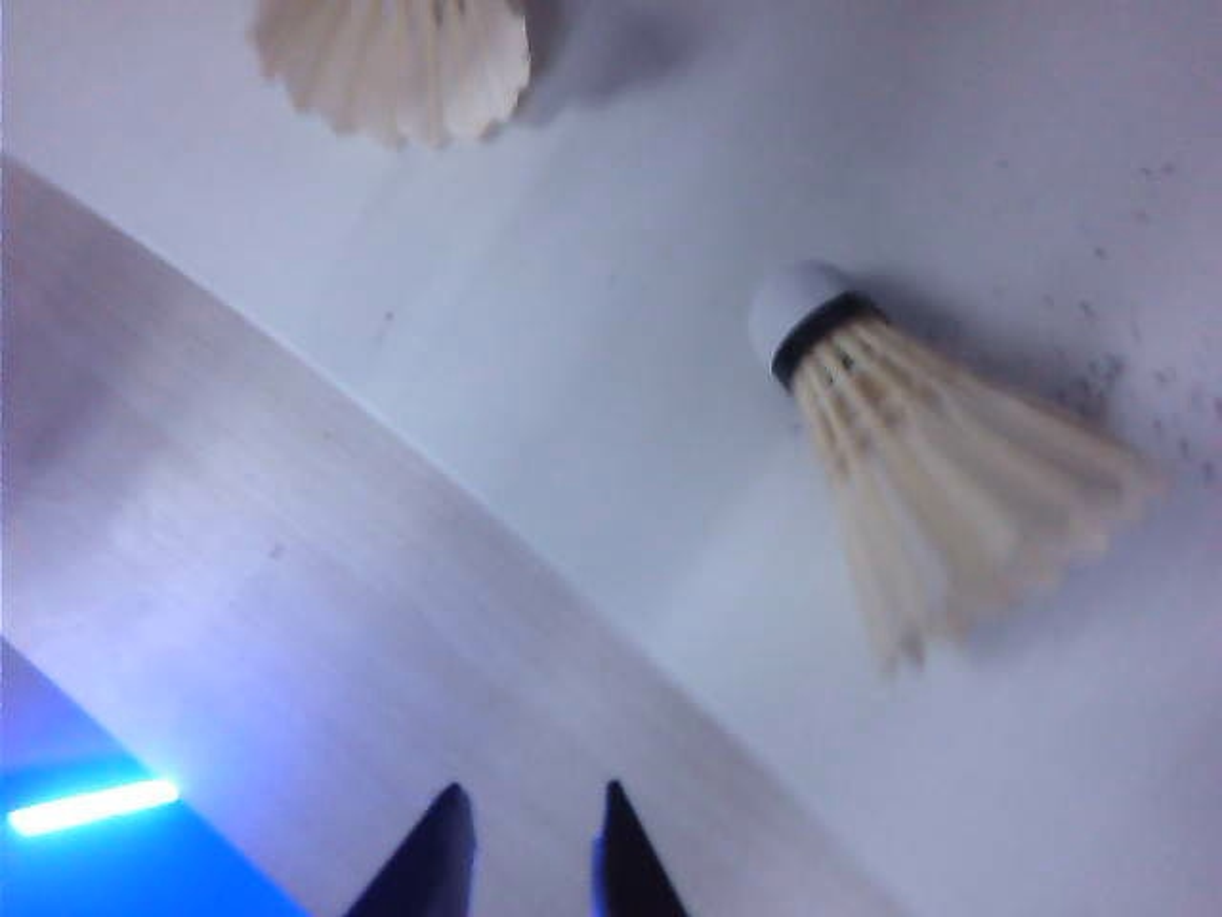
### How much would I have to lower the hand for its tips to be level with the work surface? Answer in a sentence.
To bring its tips level with the work surface, the hand must descend 11.5 centimetres.

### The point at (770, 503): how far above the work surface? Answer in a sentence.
The point at (770, 503) is 0.0 centimetres above the work surface.

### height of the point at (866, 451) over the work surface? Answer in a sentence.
Relative to the work surface, the height of the point at (866, 451) is 2.8 centimetres.

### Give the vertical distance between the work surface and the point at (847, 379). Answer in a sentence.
The point at (847, 379) is 3.3 centimetres above the work surface.

